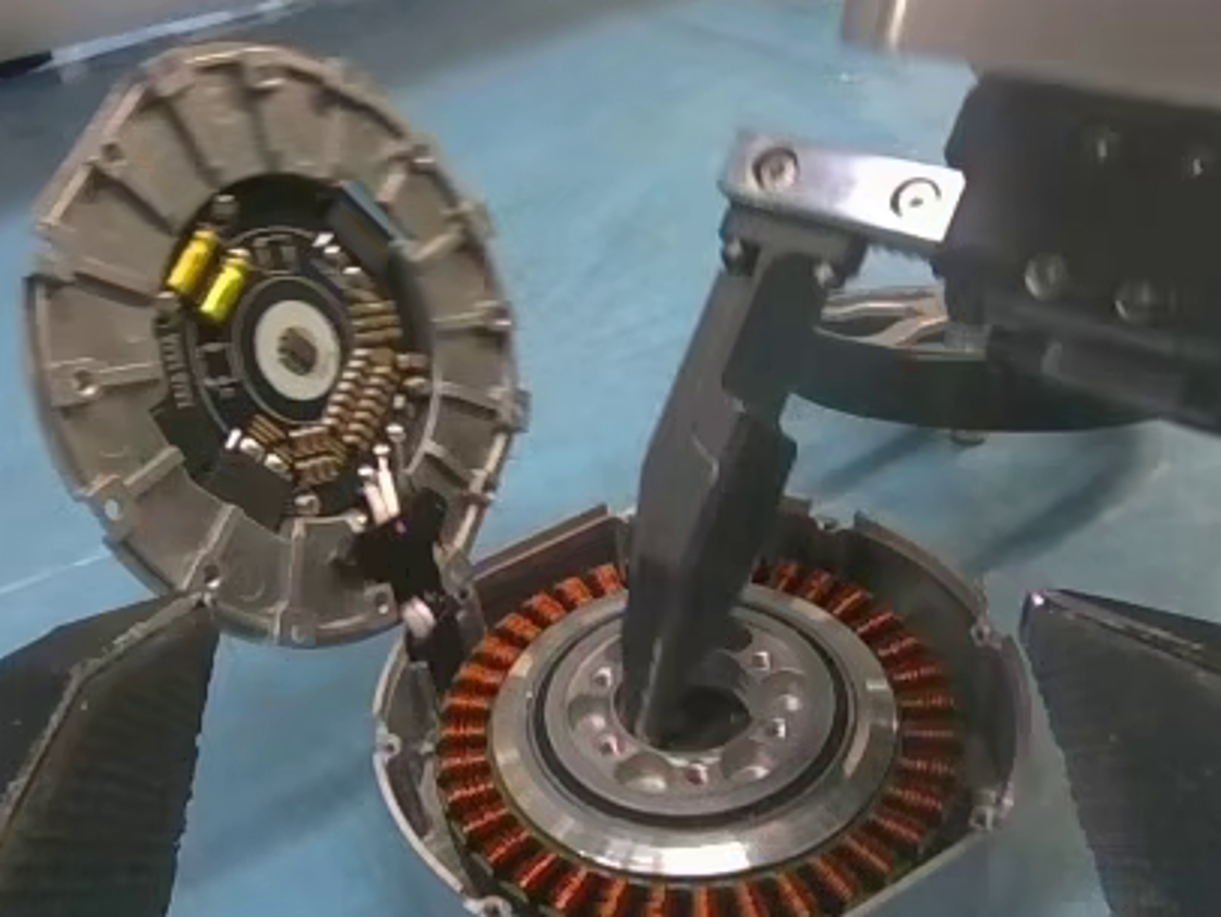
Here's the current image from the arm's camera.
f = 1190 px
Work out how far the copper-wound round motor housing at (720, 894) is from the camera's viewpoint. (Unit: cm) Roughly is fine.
15 cm
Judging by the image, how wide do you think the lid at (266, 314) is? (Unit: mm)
86 mm
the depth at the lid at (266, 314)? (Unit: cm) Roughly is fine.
18 cm
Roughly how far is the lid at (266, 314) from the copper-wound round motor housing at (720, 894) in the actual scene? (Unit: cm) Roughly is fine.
11 cm
